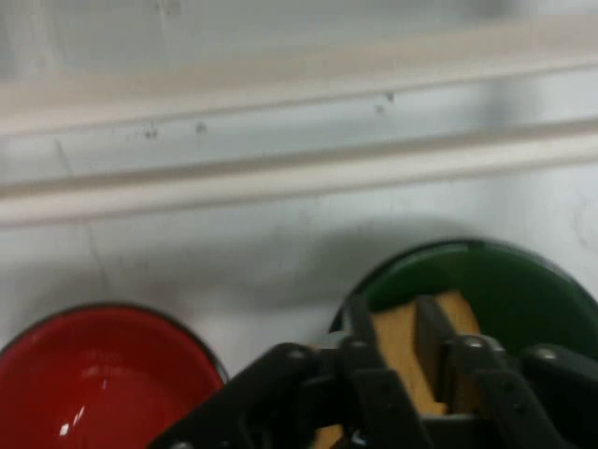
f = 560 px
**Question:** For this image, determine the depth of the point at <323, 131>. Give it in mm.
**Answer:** 367 millimetres

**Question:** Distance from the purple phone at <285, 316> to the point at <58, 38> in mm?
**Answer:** no purple phone in view

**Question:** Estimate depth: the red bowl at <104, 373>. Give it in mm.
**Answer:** 346 millimetres

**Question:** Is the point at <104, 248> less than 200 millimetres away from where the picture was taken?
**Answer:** no

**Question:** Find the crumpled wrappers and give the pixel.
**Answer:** crumpled wrappers not visible

